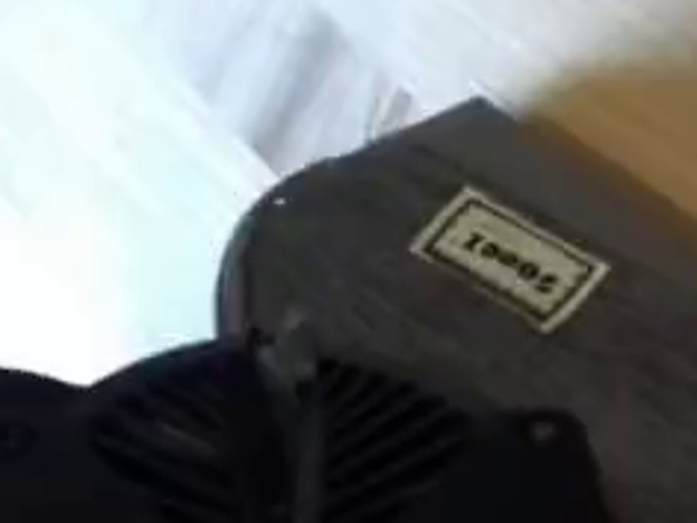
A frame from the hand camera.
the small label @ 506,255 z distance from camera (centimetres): 23
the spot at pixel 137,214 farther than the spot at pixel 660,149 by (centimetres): 10
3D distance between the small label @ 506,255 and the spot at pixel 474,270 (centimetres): 1
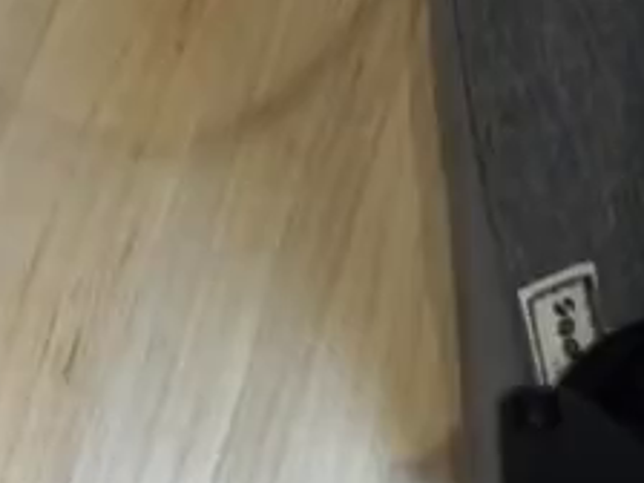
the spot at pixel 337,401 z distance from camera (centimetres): 26
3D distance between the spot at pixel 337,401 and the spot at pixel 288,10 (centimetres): 11
